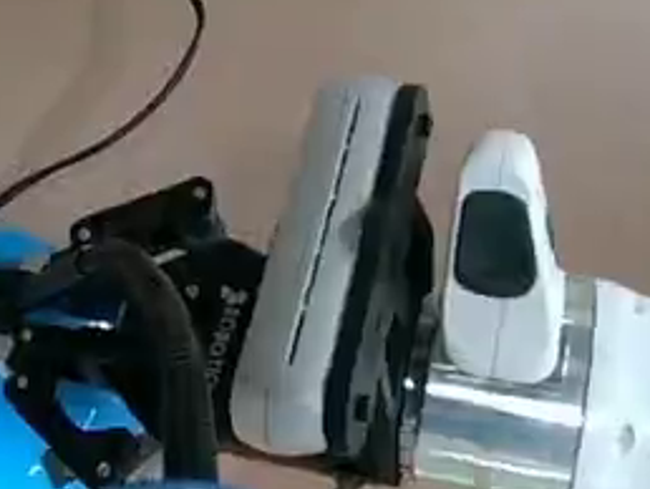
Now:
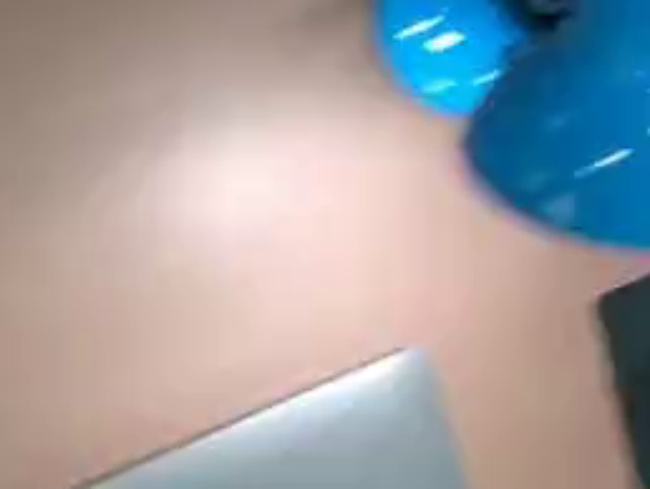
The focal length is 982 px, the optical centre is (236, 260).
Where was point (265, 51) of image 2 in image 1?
out of view
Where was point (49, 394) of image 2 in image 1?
out of view
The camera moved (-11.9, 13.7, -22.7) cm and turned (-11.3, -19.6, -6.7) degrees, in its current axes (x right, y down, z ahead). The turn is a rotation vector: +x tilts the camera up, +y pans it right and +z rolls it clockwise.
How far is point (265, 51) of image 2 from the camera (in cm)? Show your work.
Same point in image 1: out of view, so can't triangulate
Estimated depth ≈ 62.7 cm
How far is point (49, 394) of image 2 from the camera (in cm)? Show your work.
Same point in image 1: out of view, so can't triangulate
Estimated depth ≈ 60.4 cm
